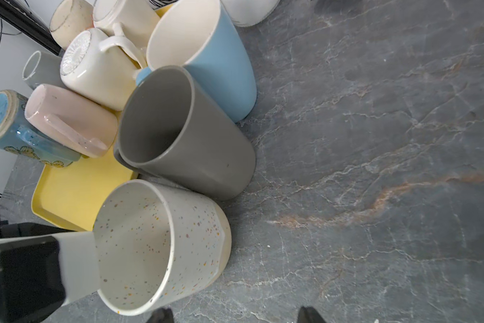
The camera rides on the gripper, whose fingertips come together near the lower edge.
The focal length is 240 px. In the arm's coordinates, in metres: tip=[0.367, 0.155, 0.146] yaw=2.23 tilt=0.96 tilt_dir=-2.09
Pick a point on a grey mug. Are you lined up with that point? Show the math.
Grey mug: pixel (196, 145)
Going straight down, the gripper lands at: (307, 302)
Offset right in the image ≈ -0.047 m
Offset up in the image ≈ 0.101 m
Image right, in the arm's axes = (cos(yaw), sin(yaw)) = (cos(2.23), sin(2.23)) = (-0.612, 0.790)
Image up, in the arm's axes = (-sin(yaw), cos(yaw)) = (-0.790, -0.612)
Move = offset right × image right + offset up × image up = -0.047 × (-0.612, 0.790) + 0.101 × (-0.790, -0.612) = (-0.051, -0.099) m
Target = tip + move = (0.367, 0.155) + (-0.051, -0.099) = (0.316, 0.056) m
Length of the move = √((-0.051)² + (-0.099)²) = 0.111 m
Lined up (within 0.02 m)? 0.111 ≥ 0.02, so no
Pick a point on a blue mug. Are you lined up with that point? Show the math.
Blue mug: pixel (218, 58)
Going straight down, the gripper lands at: (307, 302)
Offset right in the image ≈ -0.032 m
Offset up in the image ≈ 0.177 m
Image right, in the arm's axes = (cos(yaw), sin(yaw)) = (cos(2.23), sin(2.23)) = (-0.612, 0.790)
Image up, in the arm's axes = (-sin(yaw), cos(yaw)) = (-0.790, -0.612)
Move = offset right × image right + offset up × image up = -0.032 × (-0.612, 0.790) + 0.177 × (-0.790, -0.612) = (-0.120, -0.134) m
Target = tip + move = (0.367, 0.155) + (-0.120, -0.134) = (0.247, 0.021) m
Length of the move = √((-0.120)² + (-0.134)²) = 0.180 m
Lined up (within 0.02 m)? 0.180 ≥ 0.02, so no
